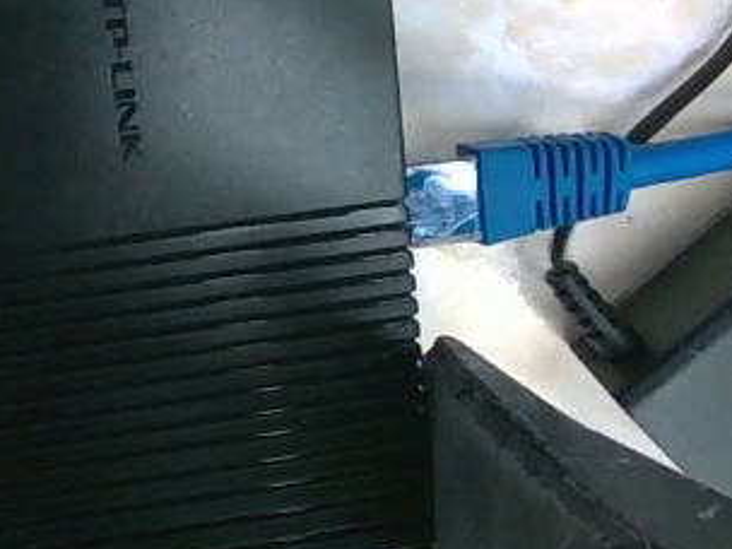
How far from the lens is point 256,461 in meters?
0.135

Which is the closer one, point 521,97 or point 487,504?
point 487,504

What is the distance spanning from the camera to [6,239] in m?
0.122

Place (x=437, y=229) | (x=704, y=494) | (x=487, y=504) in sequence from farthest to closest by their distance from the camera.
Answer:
(x=437, y=229)
(x=487, y=504)
(x=704, y=494)

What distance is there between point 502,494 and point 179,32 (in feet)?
0.208

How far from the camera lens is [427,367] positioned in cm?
14.6

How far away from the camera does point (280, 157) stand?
128 millimetres

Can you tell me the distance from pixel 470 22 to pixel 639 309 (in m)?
0.051

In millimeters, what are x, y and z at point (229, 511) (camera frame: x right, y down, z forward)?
(-18, 31, 135)

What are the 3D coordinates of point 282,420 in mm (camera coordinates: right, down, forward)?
(-11, 19, 135)

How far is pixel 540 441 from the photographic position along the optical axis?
107 mm

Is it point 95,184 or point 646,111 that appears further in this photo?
point 646,111

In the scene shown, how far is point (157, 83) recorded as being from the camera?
4.81 inches

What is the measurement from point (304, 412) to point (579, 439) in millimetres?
39

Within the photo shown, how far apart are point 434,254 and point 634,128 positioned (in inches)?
1.40

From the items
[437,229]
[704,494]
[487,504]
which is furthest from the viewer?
[437,229]

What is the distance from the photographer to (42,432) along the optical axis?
12.8 cm

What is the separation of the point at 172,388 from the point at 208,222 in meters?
0.022

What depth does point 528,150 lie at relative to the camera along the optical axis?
153 millimetres

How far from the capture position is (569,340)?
7.02 inches

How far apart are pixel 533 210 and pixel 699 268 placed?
0.030m

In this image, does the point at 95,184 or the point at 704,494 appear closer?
the point at 704,494

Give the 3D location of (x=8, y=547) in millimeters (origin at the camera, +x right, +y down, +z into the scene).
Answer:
(-46, 35, 130)
